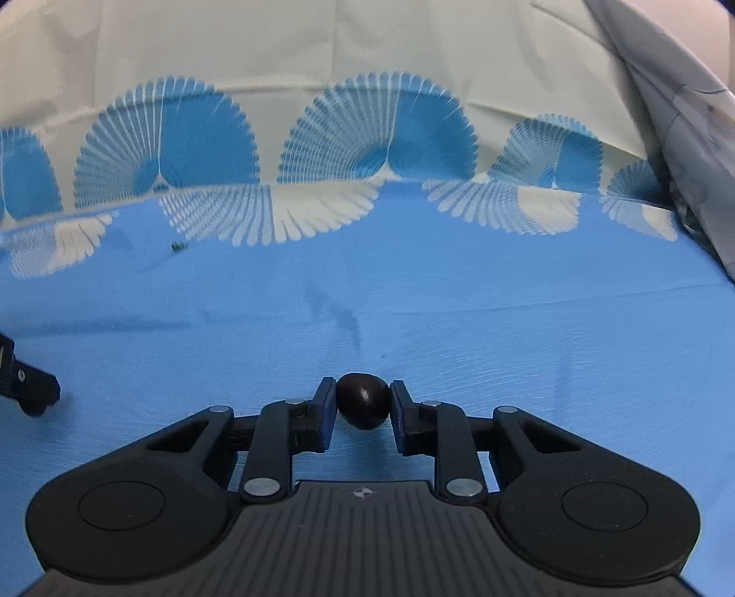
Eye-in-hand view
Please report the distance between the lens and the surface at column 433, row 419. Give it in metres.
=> Around 0.096 m.
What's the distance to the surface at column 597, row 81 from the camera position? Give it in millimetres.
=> I'd estimate 397 mm.
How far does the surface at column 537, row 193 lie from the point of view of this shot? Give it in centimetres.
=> Looks like 42.4 cm.
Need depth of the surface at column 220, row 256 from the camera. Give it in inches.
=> The camera is 11.1 in from the surface at column 220, row 256.
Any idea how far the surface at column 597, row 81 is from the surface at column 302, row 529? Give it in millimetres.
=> Around 695 mm.
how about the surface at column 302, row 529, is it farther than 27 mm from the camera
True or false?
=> true
